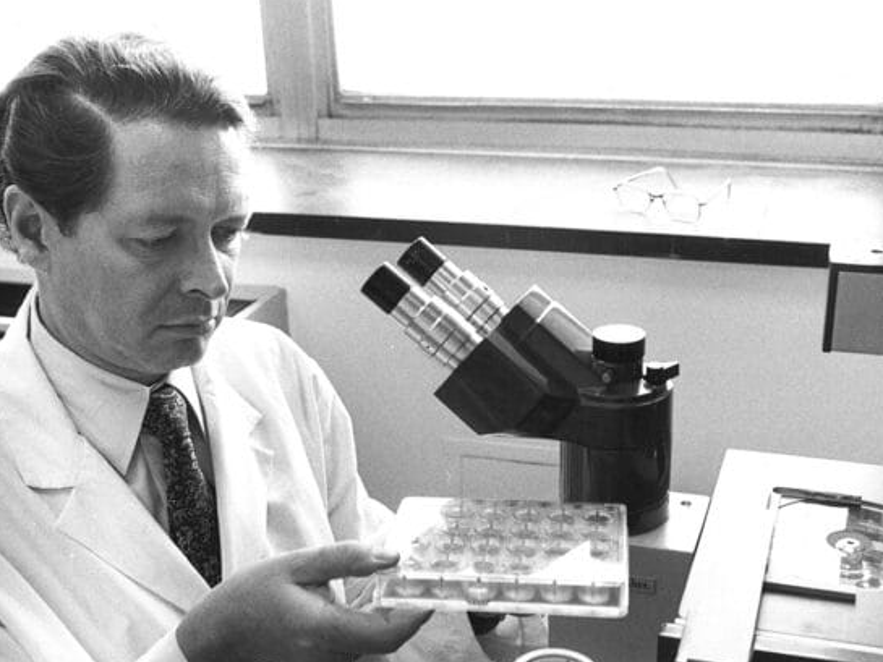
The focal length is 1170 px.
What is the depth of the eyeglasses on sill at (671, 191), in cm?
226.2
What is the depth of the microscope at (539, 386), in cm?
103.0
